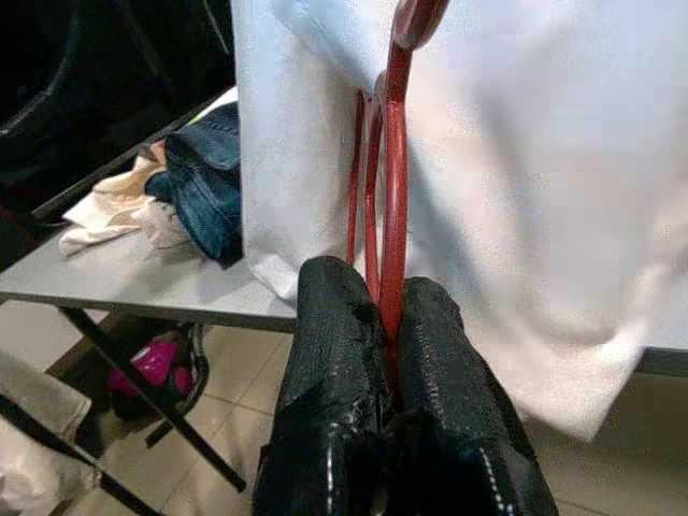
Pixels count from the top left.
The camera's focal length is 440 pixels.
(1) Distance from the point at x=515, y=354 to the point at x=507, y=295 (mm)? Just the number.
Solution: 27
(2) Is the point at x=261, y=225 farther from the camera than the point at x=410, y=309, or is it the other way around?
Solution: point at x=261, y=225
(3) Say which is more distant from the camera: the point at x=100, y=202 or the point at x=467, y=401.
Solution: point at x=100, y=202
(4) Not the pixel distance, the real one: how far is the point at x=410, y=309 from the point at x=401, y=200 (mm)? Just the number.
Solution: 19
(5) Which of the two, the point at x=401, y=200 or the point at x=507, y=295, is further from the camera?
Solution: point at x=507, y=295
